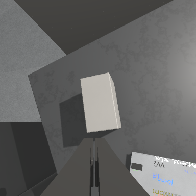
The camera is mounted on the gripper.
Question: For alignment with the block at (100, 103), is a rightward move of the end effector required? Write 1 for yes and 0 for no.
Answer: 1

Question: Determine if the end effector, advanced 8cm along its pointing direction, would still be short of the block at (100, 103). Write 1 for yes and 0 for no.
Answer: 1

